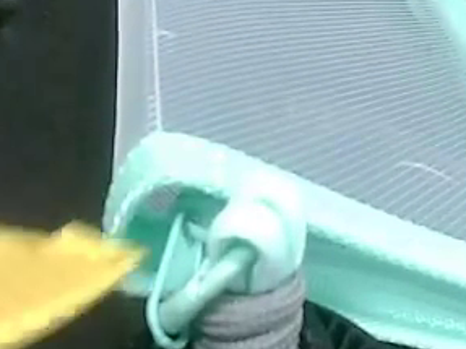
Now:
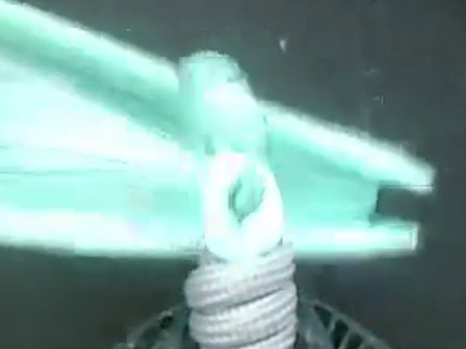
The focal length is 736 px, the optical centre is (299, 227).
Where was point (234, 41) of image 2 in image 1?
out of view
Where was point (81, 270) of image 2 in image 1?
hidden
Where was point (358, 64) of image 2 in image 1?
out of view
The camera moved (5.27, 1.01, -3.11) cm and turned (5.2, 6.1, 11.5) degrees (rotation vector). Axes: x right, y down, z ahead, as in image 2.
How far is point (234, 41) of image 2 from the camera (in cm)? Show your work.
In image 1: out of view, so can't triangulate
Estimated depth ≈ 36.3 cm
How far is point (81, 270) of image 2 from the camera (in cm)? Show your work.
In image 1: hidden, so can't triangulate
Estimated depth ≈ 30.8 cm
